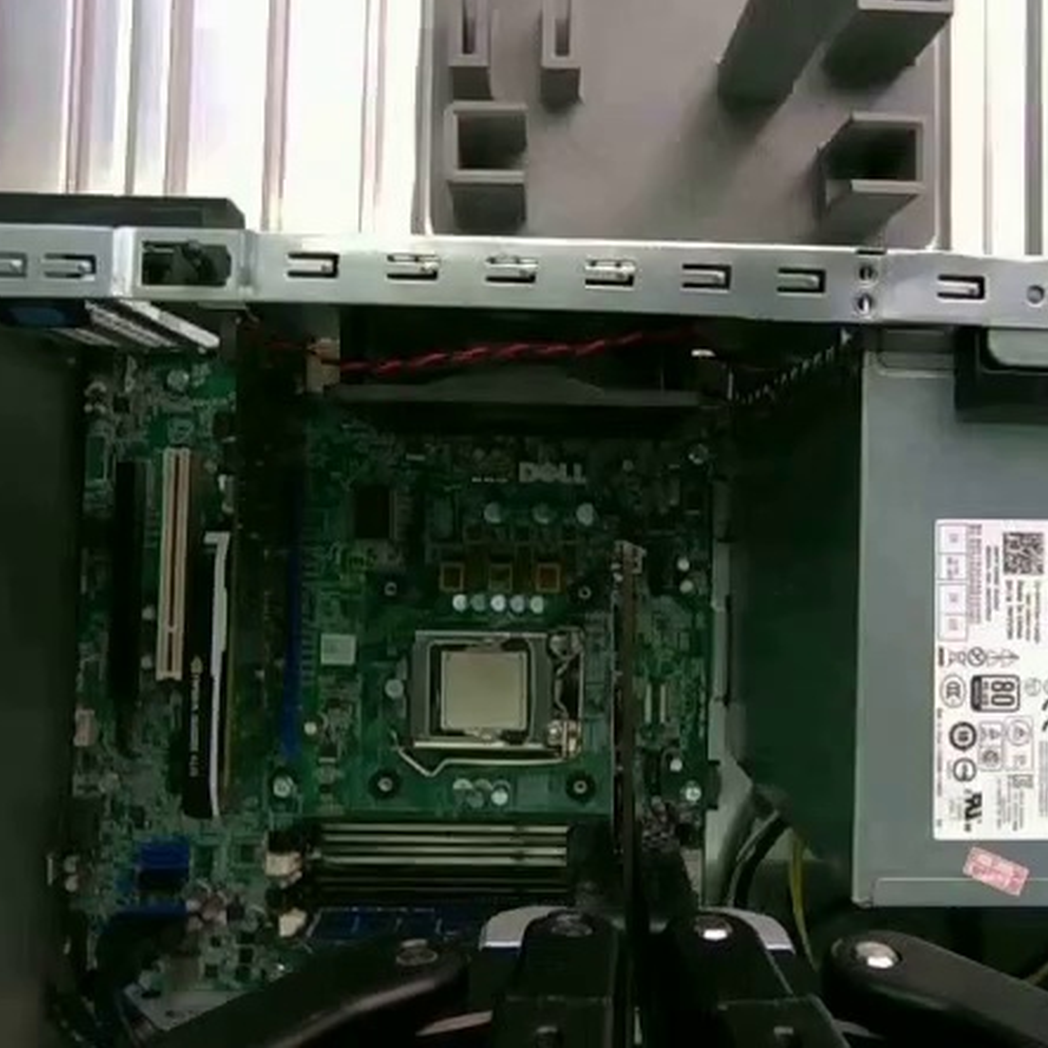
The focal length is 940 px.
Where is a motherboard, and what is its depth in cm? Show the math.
Position in the image: (355, 711)
Endpoints: (78, 682), (707, 719)
Size in the image = sqrt((707 - 78)^2 + (719 - 682)^2) = 630 px
Actual size: about 24.1 cm
Distance from the camera = focal length * actual size / size in the image = 940 * 24.1 / 630 = 36.0 cm
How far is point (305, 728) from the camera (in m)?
0.347
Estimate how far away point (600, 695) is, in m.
0.362
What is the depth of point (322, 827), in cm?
35.2
